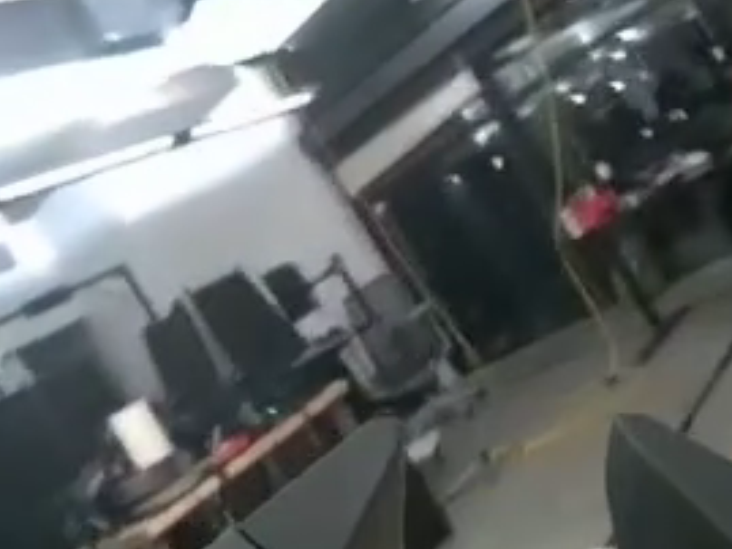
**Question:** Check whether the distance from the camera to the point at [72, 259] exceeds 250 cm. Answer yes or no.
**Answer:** Yes

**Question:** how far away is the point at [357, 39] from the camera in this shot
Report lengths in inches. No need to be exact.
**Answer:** Around 206 in

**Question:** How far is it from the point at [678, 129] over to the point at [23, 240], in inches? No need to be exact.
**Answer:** Around 134 in

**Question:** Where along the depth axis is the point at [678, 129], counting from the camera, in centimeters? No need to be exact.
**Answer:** Around 451 cm

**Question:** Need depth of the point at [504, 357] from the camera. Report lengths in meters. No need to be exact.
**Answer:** Around 5.40 m

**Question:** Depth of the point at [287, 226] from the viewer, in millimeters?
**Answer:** Around 5271 mm

